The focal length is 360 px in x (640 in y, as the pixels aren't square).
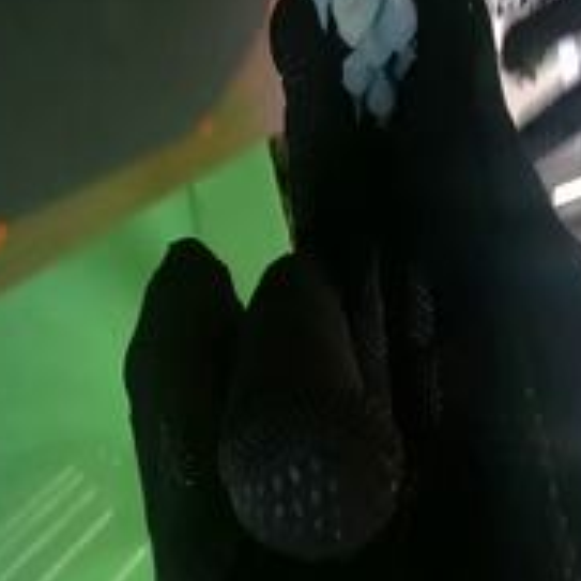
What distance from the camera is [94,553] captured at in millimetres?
1005

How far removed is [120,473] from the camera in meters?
1.035

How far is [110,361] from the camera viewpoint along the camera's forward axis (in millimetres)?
1030

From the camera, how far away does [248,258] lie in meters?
1.156

